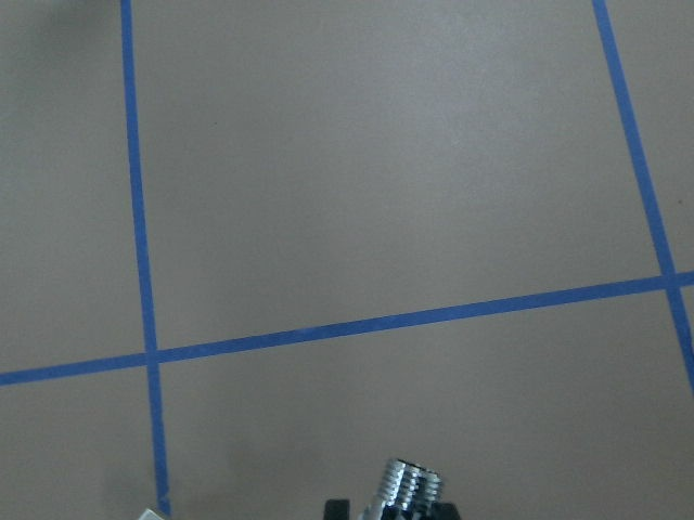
> Any idea how far the spot at pixel x=28, y=394 is from the spot at pixel x=142, y=249, in inches?
Around 5.8 inches, point to point.
> The spot at pixel x=271, y=399 is how far from the camera, in inches?
Roughly 14.9 inches from the viewpoint.
> Camera distance of the spot at pixel x=664, y=413, in inches?
13.6 inches from the camera.
